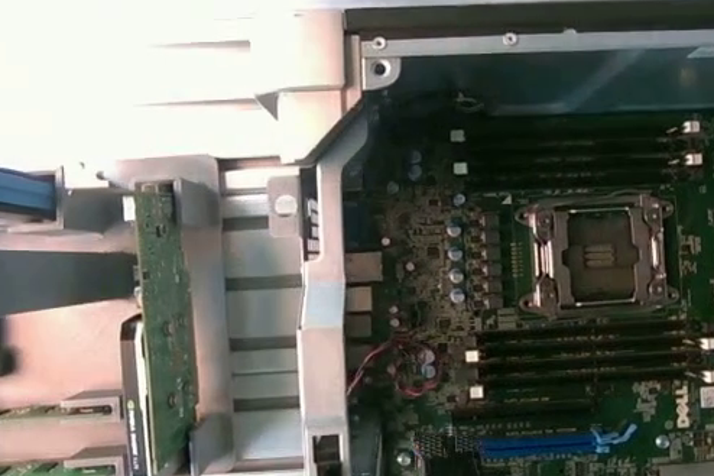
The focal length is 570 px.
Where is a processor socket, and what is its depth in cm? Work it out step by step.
Location: (600, 256)
Endpoints: (534, 259), (663, 251)
Apparent size = sqrt((663 - 534)**2 + (259 - 251)**2) = 129 px
Real size ~ 8.4 cm
Distance = focal length * real size / apparent size = 570 * 8.4 / 129 = 37.1 cm
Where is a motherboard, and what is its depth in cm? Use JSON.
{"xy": [555, 271], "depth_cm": 35.5}
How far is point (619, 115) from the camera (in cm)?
36.6
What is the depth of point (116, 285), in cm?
35.7
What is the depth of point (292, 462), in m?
0.373
